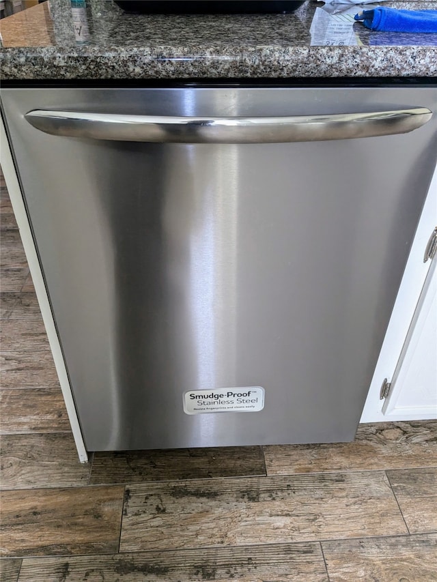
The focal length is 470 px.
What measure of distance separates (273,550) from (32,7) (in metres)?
1.25

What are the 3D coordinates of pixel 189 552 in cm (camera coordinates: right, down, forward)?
(-6, 56, 102)

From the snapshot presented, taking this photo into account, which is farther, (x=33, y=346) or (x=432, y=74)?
(x=33, y=346)

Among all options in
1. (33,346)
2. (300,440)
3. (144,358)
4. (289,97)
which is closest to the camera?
(289,97)

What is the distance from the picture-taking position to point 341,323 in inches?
38.0

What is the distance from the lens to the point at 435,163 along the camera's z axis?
2.70ft

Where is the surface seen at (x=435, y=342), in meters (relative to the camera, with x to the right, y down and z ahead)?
(0.48, 0.11, 1.04)

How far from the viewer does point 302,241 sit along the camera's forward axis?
2.80ft

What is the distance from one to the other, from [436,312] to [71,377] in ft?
2.59

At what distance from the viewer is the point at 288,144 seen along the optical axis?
757 mm

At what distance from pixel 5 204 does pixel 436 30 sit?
2061mm

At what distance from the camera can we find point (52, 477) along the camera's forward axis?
3.79ft

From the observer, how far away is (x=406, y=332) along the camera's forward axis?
1.04 meters

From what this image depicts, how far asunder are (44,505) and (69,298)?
21.1 inches

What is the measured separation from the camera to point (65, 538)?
1.04 metres

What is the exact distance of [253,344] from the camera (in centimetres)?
97

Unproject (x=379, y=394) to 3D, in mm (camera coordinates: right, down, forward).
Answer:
(391, 252, 1146)

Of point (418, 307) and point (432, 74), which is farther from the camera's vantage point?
point (418, 307)

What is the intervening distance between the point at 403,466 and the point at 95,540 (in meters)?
0.76

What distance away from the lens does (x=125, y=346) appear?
3.15 ft

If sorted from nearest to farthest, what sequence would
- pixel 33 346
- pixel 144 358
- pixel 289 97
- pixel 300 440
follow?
pixel 289 97 → pixel 144 358 → pixel 300 440 → pixel 33 346

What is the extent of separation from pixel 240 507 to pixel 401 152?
33.0 inches
